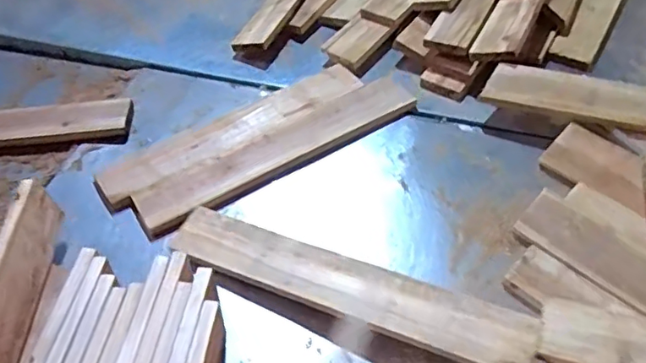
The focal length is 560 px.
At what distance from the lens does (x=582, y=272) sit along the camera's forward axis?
2.426 ft

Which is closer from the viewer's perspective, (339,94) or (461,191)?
(461,191)

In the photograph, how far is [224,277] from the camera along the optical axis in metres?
0.732

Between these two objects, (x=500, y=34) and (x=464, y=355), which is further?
(x=500, y=34)

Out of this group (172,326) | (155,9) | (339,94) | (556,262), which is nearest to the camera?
(172,326)

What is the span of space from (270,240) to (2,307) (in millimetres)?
321

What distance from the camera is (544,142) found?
91.9 centimetres

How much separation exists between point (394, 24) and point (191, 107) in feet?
1.357

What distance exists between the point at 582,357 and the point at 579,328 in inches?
1.39

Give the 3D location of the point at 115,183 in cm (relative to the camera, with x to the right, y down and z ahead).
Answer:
(-31.0, 0.3, 83.8)

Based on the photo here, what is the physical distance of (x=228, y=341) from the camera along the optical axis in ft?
2.277

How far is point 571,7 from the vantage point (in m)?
1.094

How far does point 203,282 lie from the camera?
26.40 inches

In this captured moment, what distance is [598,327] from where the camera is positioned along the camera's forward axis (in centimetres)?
63.8

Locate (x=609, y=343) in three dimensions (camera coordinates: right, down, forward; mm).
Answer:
(318, 180, 623)

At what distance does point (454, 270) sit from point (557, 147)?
26.9 centimetres

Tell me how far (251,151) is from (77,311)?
35.1 centimetres

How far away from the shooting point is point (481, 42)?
0.983 m

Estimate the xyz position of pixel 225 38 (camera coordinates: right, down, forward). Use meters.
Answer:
(-0.198, -0.291, 1.138)

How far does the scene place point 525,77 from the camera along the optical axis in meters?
0.918

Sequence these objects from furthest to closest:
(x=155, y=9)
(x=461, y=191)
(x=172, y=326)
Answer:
(x=155, y=9)
(x=461, y=191)
(x=172, y=326)

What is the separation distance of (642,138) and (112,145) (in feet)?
2.741

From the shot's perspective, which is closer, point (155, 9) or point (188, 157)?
point (188, 157)
